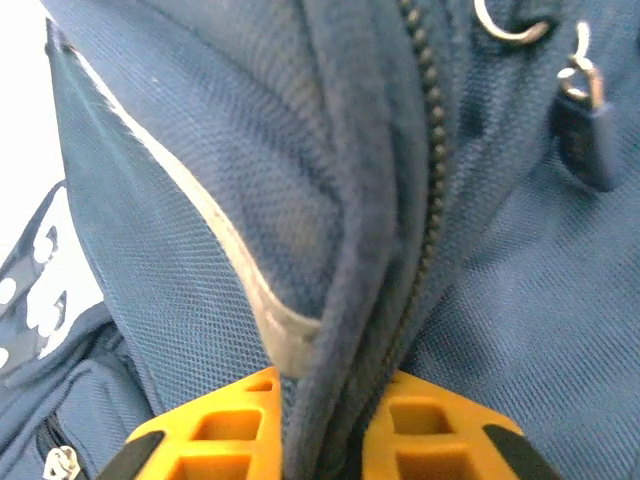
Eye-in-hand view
Is the spot at pixel 530,300 nearer the camera than the spot at pixel 251,109 is?
A: No B: Yes
A
Which one is less deep in the scene, the spot at pixel 197,115 or the spot at pixel 512,324?
A: the spot at pixel 197,115 B: the spot at pixel 512,324
A
camera to the spot at pixel 332,370 distance pls
A: 3.4 in B: 4.8 in C: 2.4 in D: 6.7 in
C
How far is the spot at pixel 258,407 from me, looking through this camera?
A: 5.1 in B: 2.8 in C: 1.5 in
B
how far away is the spot at pixel 477,343 from the spot at pixel 251,109
A: 3.3 in B: 2.1 in C: 0.8 in D: 1.3 in
A
